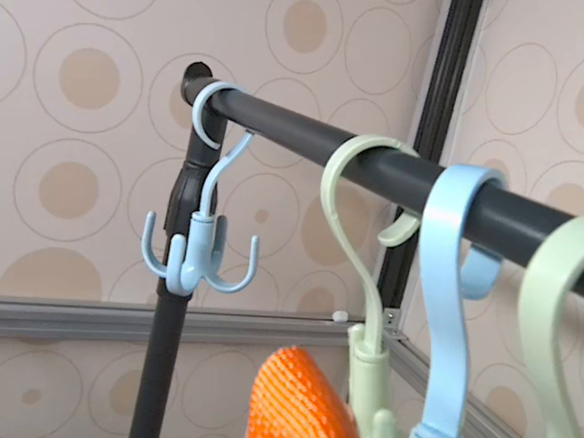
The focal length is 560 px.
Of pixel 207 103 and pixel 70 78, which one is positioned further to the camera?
pixel 70 78

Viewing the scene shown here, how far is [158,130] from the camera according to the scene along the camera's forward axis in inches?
23.98

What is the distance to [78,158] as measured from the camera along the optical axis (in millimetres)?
583

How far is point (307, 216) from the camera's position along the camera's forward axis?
72.7cm

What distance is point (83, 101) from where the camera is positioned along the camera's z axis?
0.568 m

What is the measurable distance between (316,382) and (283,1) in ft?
1.912

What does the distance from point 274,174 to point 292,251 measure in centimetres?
10.4

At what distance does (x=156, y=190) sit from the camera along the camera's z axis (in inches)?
24.76

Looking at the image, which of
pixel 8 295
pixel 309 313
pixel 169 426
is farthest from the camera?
pixel 309 313

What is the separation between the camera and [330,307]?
30.93 inches

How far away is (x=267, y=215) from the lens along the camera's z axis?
0.700m

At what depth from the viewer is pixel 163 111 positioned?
60.5cm

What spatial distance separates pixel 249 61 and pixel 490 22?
32.5cm

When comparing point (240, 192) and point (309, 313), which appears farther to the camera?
point (309, 313)

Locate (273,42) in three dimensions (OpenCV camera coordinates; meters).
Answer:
(-0.021, -0.194, 0.634)

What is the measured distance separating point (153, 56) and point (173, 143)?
9.1 centimetres

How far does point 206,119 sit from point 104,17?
0.877 ft

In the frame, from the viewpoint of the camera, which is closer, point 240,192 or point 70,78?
point 70,78

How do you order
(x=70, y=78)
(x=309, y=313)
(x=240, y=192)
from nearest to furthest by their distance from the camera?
(x=70, y=78) < (x=240, y=192) < (x=309, y=313)

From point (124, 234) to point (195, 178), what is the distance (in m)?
0.284

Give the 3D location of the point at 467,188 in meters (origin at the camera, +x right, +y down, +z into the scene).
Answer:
(0.054, -0.009, 0.168)

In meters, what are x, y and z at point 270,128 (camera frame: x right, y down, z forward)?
(-0.011, -0.046, 0.293)

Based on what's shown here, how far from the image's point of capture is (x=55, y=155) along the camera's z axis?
0.572m
